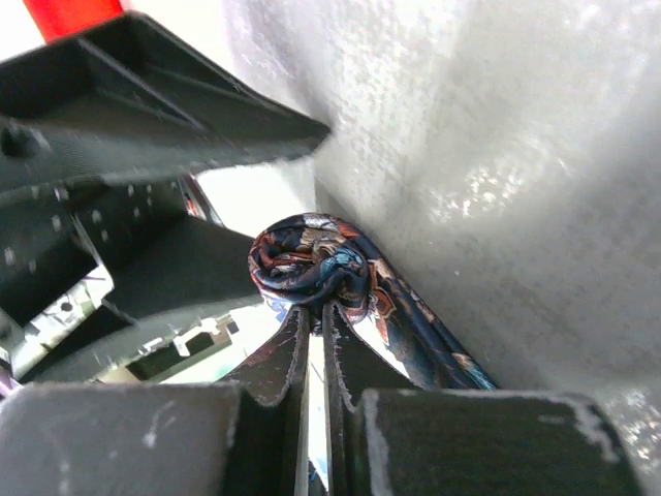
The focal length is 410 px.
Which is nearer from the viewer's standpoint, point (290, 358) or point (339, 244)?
point (290, 358)

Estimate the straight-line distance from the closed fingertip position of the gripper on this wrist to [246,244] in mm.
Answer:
56

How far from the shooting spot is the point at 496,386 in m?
0.108

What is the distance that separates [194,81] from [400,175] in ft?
0.260

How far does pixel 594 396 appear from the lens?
3.12 inches

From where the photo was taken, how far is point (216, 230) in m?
0.194

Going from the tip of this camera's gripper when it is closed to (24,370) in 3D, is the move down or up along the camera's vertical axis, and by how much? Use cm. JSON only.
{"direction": "down", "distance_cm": 2.3}

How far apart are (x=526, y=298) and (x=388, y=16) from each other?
6.5 centimetres

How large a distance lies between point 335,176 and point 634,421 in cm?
10.3

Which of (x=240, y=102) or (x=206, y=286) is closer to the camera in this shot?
(x=240, y=102)

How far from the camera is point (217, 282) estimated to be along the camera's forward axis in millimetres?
170

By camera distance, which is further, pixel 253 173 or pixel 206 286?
pixel 253 173

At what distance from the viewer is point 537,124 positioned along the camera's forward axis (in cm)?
6.4

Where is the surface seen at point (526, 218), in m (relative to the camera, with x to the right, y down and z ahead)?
(0.036, -0.006, 0.075)

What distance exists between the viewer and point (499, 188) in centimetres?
7.7

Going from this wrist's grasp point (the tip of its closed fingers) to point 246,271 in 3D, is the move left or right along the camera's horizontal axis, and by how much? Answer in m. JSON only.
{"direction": "left", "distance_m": 0.032}

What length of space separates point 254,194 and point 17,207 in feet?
0.450

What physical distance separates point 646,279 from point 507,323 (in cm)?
3.6

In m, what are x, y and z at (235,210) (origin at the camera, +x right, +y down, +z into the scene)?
(-0.080, -0.035, 0.344)

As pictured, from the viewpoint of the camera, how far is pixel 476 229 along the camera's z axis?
8.8cm

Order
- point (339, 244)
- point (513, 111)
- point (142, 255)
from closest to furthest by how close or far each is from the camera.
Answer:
point (513, 111) < point (339, 244) < point (142, 255)

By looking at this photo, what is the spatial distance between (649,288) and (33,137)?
5.27 inches

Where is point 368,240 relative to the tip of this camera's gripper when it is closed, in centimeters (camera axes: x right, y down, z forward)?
(1.6, -2.4, -1.5)

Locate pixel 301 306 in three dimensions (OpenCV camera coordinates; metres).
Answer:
(-0.009, 0.018, 0.130)

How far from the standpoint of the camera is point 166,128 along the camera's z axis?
0.115m

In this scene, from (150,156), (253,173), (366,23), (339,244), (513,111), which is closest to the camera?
(513,111)

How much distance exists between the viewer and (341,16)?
0.096 meters
